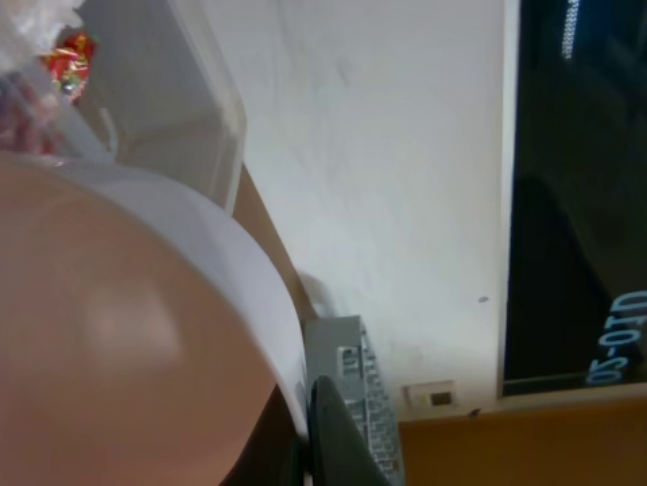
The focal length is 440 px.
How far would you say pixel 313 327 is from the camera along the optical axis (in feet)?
2.573

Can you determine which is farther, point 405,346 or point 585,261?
point 405,346

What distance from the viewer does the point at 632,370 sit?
1.155m

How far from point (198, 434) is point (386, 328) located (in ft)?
2.797

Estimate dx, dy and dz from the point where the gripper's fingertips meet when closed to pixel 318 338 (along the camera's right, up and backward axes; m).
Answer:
(-0.005, -0.133, -0.673)

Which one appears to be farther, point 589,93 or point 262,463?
point 589,93

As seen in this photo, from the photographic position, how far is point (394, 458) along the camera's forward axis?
3.464 ft

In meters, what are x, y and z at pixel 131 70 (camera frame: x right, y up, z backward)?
(-0.142, 0.127, -0.318)

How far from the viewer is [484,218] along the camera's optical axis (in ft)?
2.369

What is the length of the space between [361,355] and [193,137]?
51.8cm

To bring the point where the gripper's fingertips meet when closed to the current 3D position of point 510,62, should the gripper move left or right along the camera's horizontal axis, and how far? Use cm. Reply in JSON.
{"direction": "right", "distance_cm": 23.3}

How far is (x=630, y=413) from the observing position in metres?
1.199

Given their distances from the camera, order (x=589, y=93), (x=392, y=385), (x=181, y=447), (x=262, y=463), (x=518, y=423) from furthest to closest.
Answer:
(x=518, y=423) > (x=392, y=385) > (x=589, y=93) > (x=181, y=447) > (x=262, y=463)

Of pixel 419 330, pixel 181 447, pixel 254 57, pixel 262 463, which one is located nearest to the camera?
pixel 262 463

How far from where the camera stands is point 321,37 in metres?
0.508

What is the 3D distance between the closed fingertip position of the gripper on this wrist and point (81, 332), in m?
0.077

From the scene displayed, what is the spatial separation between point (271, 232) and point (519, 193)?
1.321 feet

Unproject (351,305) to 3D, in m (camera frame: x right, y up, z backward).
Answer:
(0.055, -0.127, -0.894)

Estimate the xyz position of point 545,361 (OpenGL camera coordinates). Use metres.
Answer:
(0.560, -0.299, -1.117)

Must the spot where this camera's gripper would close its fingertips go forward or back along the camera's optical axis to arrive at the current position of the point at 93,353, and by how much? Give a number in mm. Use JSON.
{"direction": "forward", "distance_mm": 35}

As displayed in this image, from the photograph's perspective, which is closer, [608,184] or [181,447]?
[181,447]

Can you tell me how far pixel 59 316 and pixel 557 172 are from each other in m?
0.719

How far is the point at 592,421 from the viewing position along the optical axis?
47.52 inches

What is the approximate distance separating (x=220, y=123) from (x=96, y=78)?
0.100m

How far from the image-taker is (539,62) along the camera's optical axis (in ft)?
1.819

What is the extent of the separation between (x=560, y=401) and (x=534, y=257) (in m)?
0.662

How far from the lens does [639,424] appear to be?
1.180m
